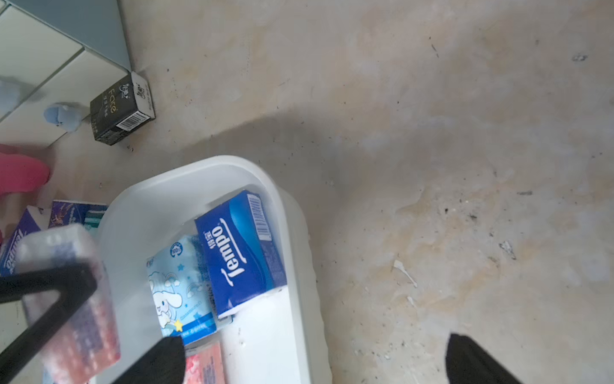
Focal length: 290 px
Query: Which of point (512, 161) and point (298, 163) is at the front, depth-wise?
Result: Point (512, 161).
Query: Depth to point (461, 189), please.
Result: ~19.5 centimeters.
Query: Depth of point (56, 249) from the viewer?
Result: ~13.3 centimeters.
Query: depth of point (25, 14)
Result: ~22.6 centimeters.
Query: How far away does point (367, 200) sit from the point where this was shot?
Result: ~21.5 centimeters.
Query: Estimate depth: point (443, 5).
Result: ~21.6 centimeters.
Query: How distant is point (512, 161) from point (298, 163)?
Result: ~14.8 centimeters.
